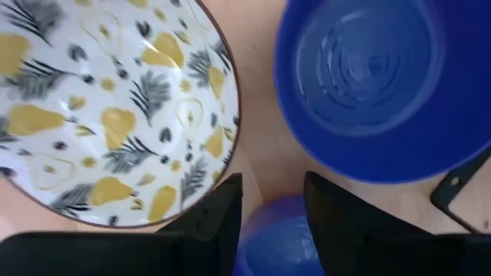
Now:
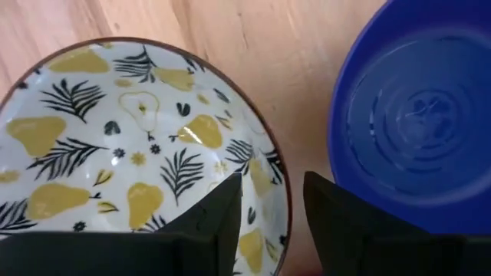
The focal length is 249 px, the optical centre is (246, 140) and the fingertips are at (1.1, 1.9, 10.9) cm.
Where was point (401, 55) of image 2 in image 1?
out of view
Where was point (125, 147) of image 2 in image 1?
[93, 73]
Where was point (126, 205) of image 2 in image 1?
[102, 128]
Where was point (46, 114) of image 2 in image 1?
[9, 30]
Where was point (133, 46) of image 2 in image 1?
out of view
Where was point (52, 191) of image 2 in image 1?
[29, 112]
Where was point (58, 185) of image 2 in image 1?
[34, 108]
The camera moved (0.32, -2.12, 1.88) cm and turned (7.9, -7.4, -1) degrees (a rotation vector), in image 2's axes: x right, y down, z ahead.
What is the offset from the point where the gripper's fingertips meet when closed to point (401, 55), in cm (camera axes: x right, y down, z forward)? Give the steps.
Same point in image 1: out of view, so can't triangulate
Estimated depth ~ 10.9 cm
Right of the camera = (x - centre x) * depth / focal length = (401 - 246) * 10.9 / 249 = 6.8 cm
Down from the camera = (y - centre y) * depth / focal length = (55 - 140) * 10.9 / 249 = -3.7 cm
Offset = (right, down, depth) - fingertips = (6.8, -3.7, 10.9) - (1.1, 1.9, 10.9) = (5.7, -5.6, 0.0) cm
Between the fingers? no
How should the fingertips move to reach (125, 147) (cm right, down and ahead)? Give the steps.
Same point in image 1: (93, 73)
Lens distortion: small
With the camera's turn undone = (93, 73) rotated by (-7.9, 7.4, 1) degrees = (138, 110)
Shift in y = 110 - 147 = -37 px
Pixels from centre = 110 - 140 = -30 px
Depth = (focal length * move down - pixels from centre * move ahead) / shift = (249 * (-2.12) - (-30) * 1.88) / (-37) = (-527.88 - (-56.4)) / (-37) = -471.48 / (-37) = 12.7 cm
Right of the camera = (x - centre x) * depth / focal length = (125 - 246) * 12.7 / 249 = -6.2 cm
Down from the camera = (y - centre y) * depth / focal length = (147 - 140) * 12.7 / 249 = 0.4 cm
Offset = (right, down, depth) - fingertips = (-6.2, 0.4, 12.7) - (1.1, 1.9, 10.9) = (-7.3, -1.5, 1.8) cm
Between the fingers? no
